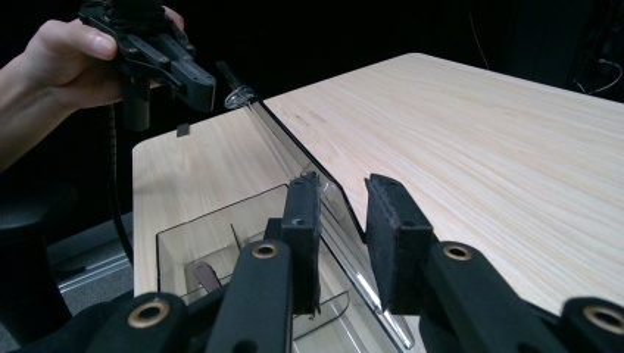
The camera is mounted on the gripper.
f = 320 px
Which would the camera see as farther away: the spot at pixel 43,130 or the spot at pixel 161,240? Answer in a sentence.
In this photo, of the spot at pixel 43,130 and the spot at pixel 161,240, the more distant one is the spot at pixel 43,130.
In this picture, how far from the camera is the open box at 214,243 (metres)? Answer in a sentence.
The camera is separated from the open box at 214,243 by 0.31 metres.
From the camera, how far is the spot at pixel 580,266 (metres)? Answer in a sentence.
Seen from the camera, the spot at pixel 580,266 lies at a depth of 0.24 metres.
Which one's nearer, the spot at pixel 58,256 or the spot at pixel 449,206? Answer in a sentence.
Measured from the camera, the closer of the spot at pixel 58,256 and the spot at pixel 449,206 is the spot at pixel 449,206.
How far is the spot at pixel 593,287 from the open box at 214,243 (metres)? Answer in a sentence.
Between the spot at pixel 593,287 and the open box at 214,243, the distance is 0.30 metres.
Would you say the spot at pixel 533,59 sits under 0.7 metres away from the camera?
no
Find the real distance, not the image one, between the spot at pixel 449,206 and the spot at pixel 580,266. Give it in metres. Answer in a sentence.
The distance separating the spot at pixel 449,206 and the spot at pixel 580,266 is roughly 0.10 metres.
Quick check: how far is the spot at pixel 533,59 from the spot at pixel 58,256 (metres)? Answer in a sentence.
A string stretched from the spot at pixel 533,59 to the spot at pixel 58,256 would measure 1.84 metres.
